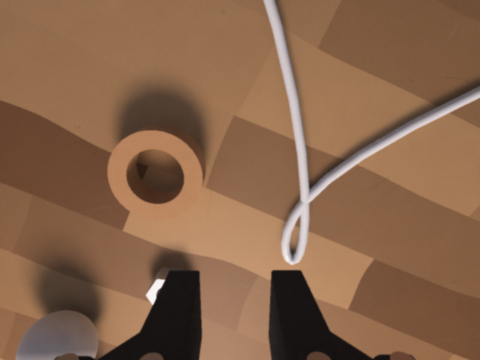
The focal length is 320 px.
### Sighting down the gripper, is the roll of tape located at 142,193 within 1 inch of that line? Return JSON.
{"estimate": false}

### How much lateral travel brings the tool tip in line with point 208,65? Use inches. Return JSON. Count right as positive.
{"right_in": -0.6}

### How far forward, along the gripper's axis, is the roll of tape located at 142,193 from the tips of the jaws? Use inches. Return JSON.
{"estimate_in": 3.9}

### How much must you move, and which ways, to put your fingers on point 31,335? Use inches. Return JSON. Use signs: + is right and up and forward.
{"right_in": -4.9, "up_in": -3.5, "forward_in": 3.2}

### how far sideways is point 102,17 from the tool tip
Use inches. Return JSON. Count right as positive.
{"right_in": -2.7}

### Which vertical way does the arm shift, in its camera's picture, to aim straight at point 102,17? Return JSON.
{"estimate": "up"}

